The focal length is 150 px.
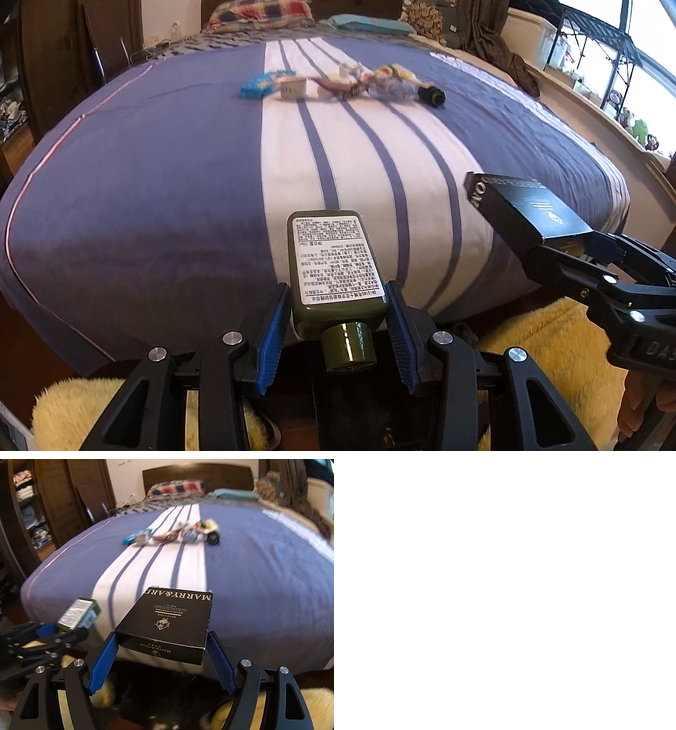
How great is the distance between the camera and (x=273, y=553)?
239mm

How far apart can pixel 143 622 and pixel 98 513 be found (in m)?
1.910

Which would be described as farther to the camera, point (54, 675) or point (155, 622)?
point (155, 622)

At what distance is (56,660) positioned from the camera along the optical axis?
90 mm

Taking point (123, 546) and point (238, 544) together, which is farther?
point (123, 546)

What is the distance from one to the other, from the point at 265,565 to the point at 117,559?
0.311 metres

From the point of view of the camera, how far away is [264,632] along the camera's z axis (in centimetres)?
16.9

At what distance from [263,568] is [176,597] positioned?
0.585 ft

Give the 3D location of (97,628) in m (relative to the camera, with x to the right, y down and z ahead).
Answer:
(-0.134, 0.066, 0.254)

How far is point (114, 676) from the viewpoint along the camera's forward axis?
0.530 m

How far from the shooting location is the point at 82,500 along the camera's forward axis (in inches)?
47.59

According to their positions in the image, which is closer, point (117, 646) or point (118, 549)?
point (117, 646)

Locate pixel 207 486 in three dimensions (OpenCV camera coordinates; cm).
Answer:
(52.3, -135.9, 140.5)

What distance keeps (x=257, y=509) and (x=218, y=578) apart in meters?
0.891

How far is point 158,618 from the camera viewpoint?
0.113 m

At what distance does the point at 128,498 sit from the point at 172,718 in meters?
2.427

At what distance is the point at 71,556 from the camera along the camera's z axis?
0.443 m

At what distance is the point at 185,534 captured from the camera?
12.04 inches

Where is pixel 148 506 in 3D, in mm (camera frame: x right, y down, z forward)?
(-153, -786, 1126)

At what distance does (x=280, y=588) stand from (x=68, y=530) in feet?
5.759

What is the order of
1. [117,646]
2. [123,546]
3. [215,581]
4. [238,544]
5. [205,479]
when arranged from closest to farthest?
[117,646] → [215,581] → [238,544] → [123,546] → [205,479]

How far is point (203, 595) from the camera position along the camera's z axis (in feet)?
0.441

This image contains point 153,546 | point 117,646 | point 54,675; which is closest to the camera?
point 54,675
